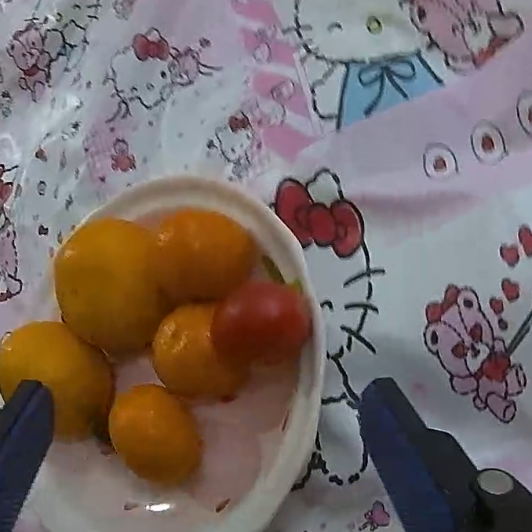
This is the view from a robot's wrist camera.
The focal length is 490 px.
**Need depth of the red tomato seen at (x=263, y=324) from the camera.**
approximately 6.6 inches

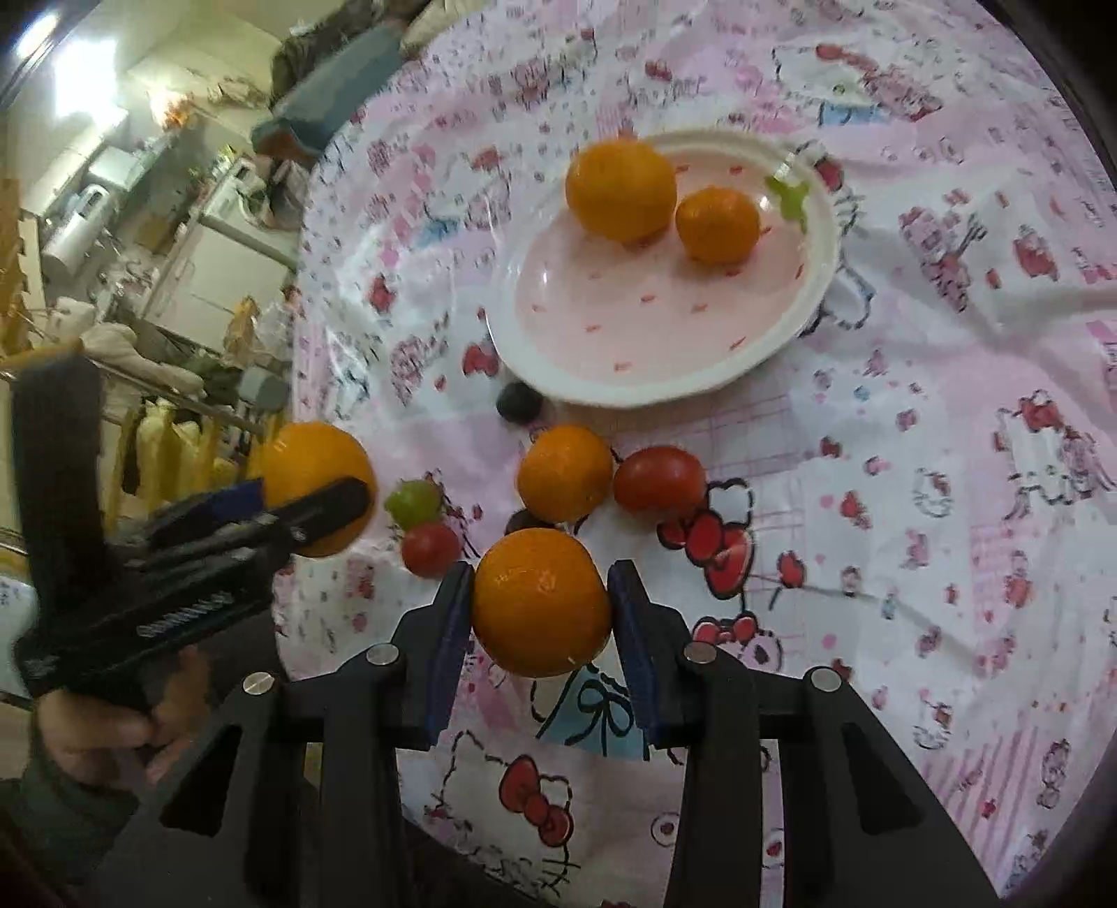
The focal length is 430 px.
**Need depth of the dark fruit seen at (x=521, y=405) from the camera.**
approximately 8.9 inches

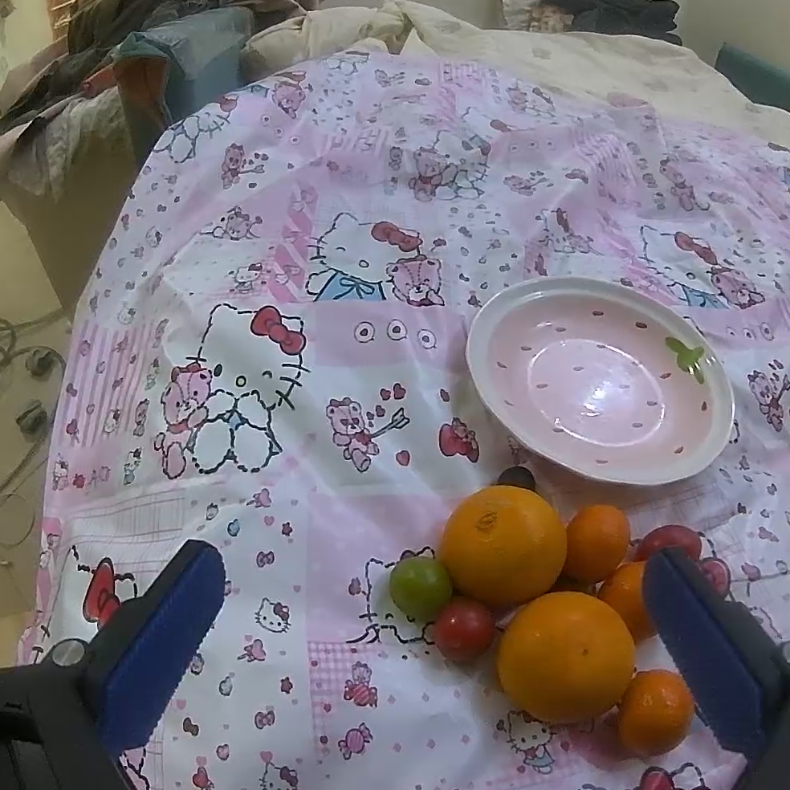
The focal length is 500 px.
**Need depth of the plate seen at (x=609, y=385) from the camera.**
approximately 13.8 inches

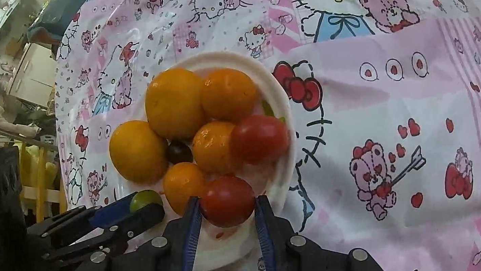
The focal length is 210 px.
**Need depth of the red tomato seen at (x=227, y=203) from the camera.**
approximately 4.3 inches

